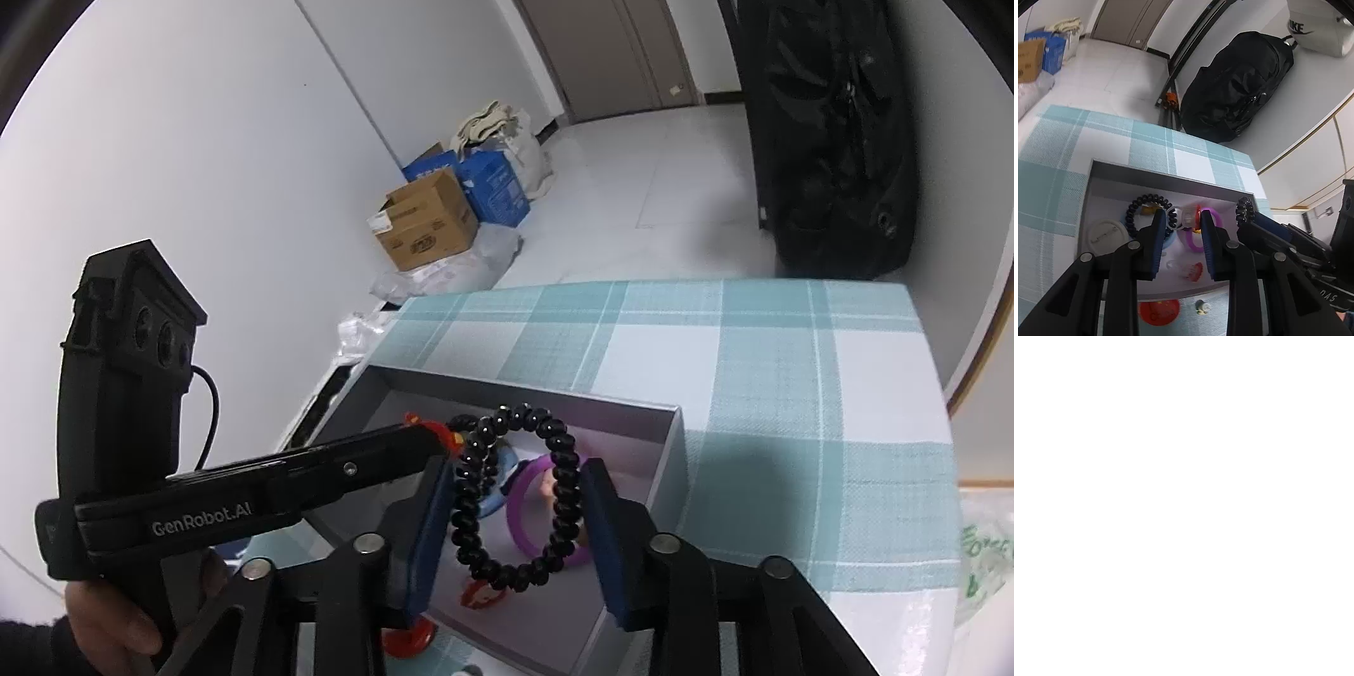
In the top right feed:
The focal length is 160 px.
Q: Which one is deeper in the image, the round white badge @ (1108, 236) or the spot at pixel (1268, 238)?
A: round white badge @ (1108, 236)
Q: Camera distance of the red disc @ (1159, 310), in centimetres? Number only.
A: 10.4
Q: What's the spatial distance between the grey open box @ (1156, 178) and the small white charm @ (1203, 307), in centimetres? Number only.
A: 14.7
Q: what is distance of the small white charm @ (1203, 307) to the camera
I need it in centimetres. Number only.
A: 12.1
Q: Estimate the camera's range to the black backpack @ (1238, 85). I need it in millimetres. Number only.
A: 368
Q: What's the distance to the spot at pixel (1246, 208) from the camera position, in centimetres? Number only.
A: 13.2
